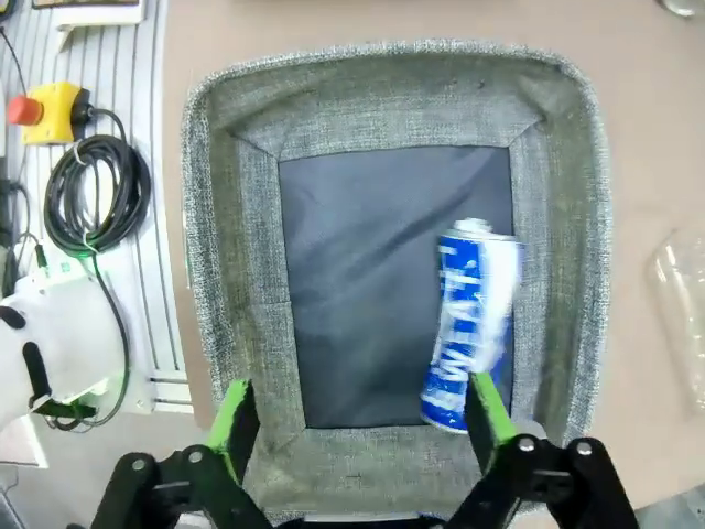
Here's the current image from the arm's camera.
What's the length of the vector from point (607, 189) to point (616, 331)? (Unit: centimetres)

15.4

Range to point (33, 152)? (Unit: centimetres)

41.0

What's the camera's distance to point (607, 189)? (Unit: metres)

0.176

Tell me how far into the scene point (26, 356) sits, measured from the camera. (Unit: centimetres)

27.5

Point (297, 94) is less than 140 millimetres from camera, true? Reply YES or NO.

NO

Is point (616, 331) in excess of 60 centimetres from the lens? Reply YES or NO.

NO

